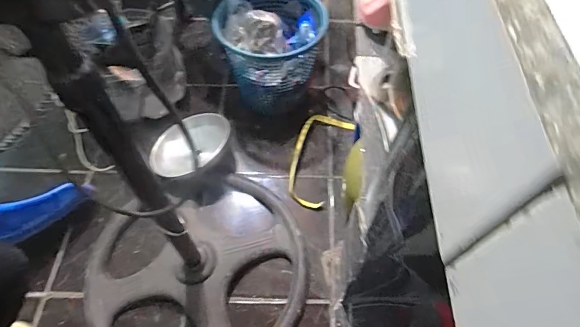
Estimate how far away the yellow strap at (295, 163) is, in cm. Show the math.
Edge pixels: (334, 117), (298, 204)
True size ≈ 24.1 cm
Apparent size = sqrt((334 - 298)^2 + (204 - 117)^2) = 94 px
Focal length ≈ 380 px
Distance from the camera = focal length * true size / apparent size = 380 * 24.1 / 94 = 97.4 cm
